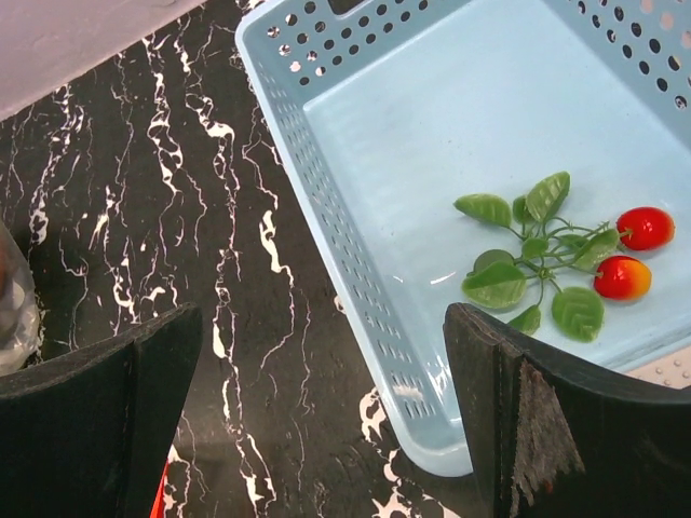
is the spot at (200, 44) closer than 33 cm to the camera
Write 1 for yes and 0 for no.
0

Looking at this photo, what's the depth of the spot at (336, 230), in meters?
0.243 m

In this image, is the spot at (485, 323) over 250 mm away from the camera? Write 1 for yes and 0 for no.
0

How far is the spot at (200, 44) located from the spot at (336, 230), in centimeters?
30.4 cm

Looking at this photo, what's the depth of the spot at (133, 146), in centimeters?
41.0 cm

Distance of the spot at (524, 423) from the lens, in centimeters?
8.8 cm

